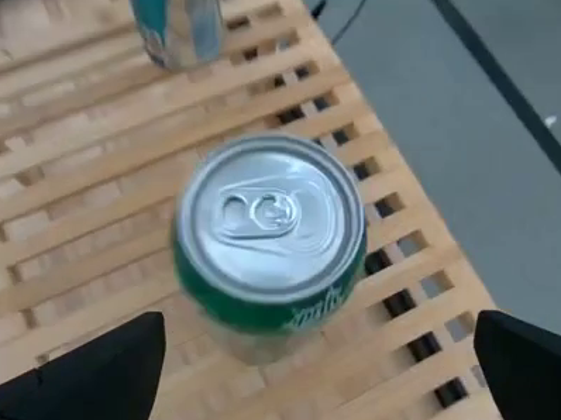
As a diptych made by cutting this image in two, which panel omits the slim can located at [178, 16], right or left?
right
If you listed the objects in the order a Hebrew reader scans a line, which comes first, the slim can located at [178, 16] or the green aluminium soda can located at [268, 223]?
the green aluminium soda can
If the camera moved only as far as the green aluminium soda can located at [268, 223] is away, would it still fall short of the slim can located at [178, 16]?
yes
Under the rule 'ignore the slim can located at [178, 16] unless it is the nearer of it and the green aluminium soda can located at [268, 223] to the lens', is the slim can located at [178, 16] ignored?
yes
After mirroring the image top-to-bottom, which would appear higher, the slim can located at [178, 16] or the green aluminium soda can located at [268, 223]?
the green aluminium soda can
